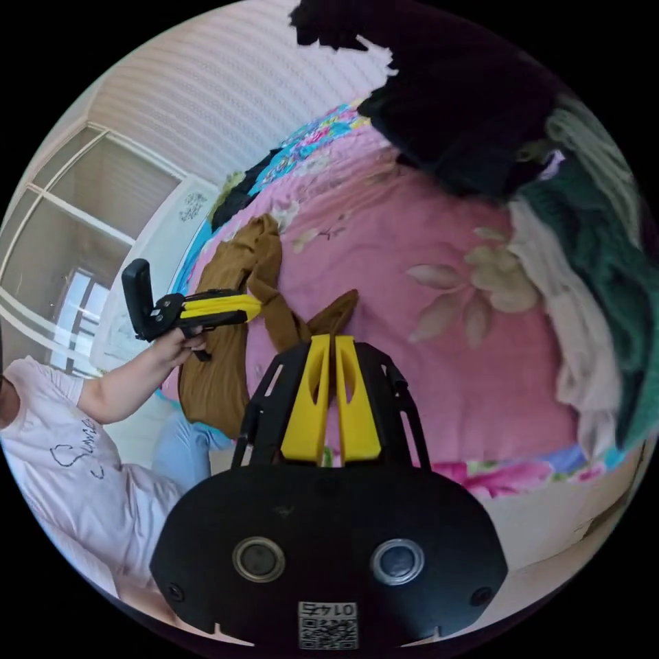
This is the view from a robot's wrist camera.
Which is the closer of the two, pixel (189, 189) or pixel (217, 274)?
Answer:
pixel (217, 274)
